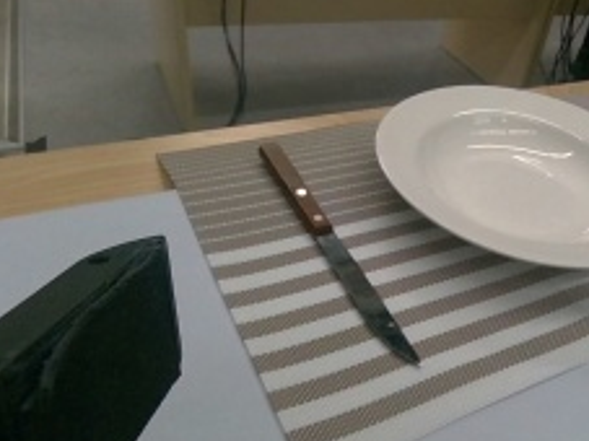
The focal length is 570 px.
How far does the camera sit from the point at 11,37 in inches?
87.19

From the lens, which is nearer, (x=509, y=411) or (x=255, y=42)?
(x=509, y=411)

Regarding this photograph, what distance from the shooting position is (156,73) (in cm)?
202.6

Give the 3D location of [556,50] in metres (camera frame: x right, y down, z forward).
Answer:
(1.008, -0.660, 2.062)

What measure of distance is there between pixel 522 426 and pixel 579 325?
84mm

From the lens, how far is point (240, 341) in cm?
29.3

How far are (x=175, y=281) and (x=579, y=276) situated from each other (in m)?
0.245

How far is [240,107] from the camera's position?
1.895 metres

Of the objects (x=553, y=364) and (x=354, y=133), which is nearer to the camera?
(x=553, y=364)

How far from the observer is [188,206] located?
37.7 cm

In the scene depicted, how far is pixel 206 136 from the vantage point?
0.487 meters

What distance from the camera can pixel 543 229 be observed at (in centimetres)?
35.4

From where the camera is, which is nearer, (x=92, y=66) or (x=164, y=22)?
(x=164, y=22)

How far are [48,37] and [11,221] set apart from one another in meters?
2.095

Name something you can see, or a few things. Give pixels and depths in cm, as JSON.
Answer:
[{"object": "knife", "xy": [338, 250], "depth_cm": 34.2}]

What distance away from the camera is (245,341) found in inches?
11.50

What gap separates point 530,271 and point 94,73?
1926mm

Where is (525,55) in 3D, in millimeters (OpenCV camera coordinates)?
(815, -586, 1910)
